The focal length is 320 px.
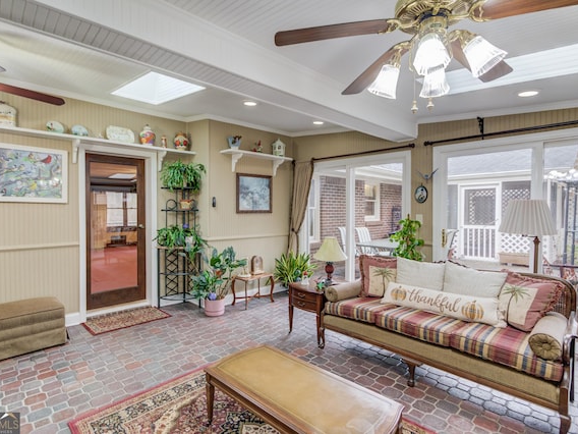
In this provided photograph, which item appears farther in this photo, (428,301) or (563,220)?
(563,220)

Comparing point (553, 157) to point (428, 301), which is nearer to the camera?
point (428, 301)

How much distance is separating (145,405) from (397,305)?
7.43 feet

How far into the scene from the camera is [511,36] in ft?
7.51

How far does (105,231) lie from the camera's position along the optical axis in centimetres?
425

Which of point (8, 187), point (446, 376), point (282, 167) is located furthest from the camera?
point (282, 167)

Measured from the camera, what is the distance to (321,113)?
321 centimetres

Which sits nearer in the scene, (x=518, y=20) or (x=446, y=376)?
(x=518, y=20)

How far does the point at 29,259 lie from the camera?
3.55m

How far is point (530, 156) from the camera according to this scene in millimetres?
3647

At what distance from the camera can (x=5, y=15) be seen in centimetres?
151

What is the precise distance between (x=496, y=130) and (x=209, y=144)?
3.58 m

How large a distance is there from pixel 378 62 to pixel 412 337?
82.5 inches

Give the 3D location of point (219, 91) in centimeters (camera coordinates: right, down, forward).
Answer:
(-76, -137, 349)

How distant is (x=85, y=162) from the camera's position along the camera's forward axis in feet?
13.1

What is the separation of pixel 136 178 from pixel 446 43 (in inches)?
162

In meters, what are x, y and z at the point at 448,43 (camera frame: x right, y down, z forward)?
(0.78, -0.85, 1.61)

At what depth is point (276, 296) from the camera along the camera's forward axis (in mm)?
5254

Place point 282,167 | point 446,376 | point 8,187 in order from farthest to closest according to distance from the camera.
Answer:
point 282,167 → point 8,187 → point 446,376

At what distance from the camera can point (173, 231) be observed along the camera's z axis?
4.37 m

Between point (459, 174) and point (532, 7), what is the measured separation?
3005 millimetres

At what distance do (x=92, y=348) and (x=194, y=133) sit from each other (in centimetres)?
303

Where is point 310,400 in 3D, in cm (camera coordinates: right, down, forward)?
(12, 100, 175)
